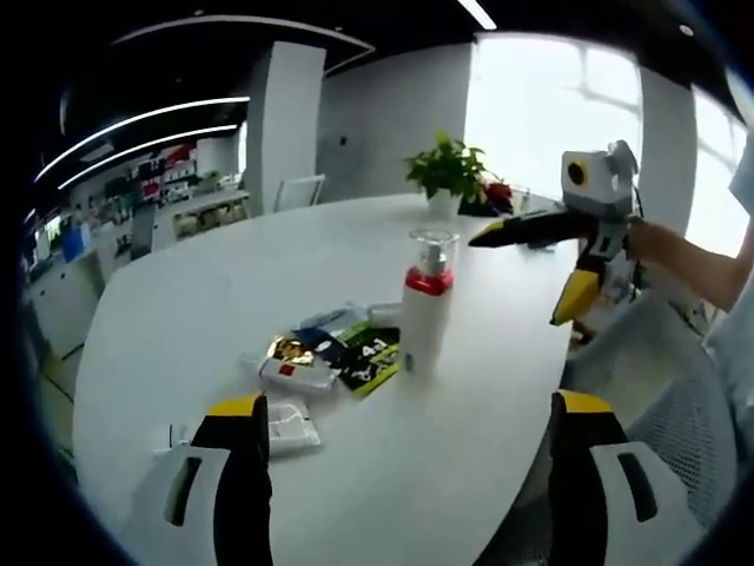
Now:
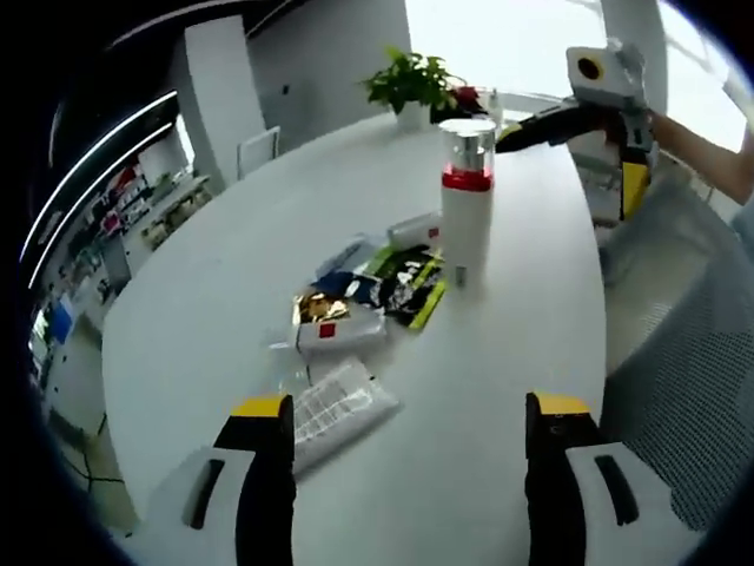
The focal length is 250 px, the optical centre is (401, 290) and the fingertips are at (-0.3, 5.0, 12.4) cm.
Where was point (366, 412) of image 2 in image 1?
[287, 442]
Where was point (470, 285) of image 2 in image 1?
[418, 373]
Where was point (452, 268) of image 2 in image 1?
[404, 354]
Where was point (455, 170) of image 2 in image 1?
[417, 273]
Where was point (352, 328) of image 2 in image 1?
[306, 376]
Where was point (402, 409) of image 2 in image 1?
[321, 452]
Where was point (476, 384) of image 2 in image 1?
[392, 455]
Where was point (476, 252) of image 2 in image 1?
[426, 347]
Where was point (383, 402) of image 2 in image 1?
[307, 439]
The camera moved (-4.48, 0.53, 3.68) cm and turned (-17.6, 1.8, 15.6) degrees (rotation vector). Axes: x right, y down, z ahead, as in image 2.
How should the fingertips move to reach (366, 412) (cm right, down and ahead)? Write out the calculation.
In image 1: (287, 442)
Lens distortion: too large to triangulate
Depth by eye ≈ 17.2 cm
Right of the camera ≈ -2.7 cm
Down from the camera ≈ 9.2 cm
From the fingertips = (right, down, depth) - fingertips = (-2.7, 9.2, 17.2) - (-0.3, 5.0, 12.4) = (-2.4, 4.2, 4.8) cm
Would closing now pinch that exact spot? no
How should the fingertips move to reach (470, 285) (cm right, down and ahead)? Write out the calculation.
In image 1: (418, 373)
Lens distortion: small
Without the rotation = (418, 373) rotated by (17.6, -1.8, -15.6) degrees = (420, 288)
Disparity in x = 420 - 470 = -50 px
Pixels from centre = 420 - 401 = 19 px
Depth = (focal length × move right - pixels from centre × move ahead) / disparity = (250 × (-4.48) - 19 × 3.68) / (-50) = (-1120 - 69.92) / (-50) = -1189.92 / (-50) = 23.8 cm
Right of the camera ≈ 6.7 cm
Down from the camera ≈ -0.4 cm
From the fingertips = (right, down, depth) - fingertips = (6.7, -0.4, 23.8) - (-0.3, 5.0, 12.4) = (7.0, -5.4, 11.4) cm
Would closing now pinch that exact spot? no
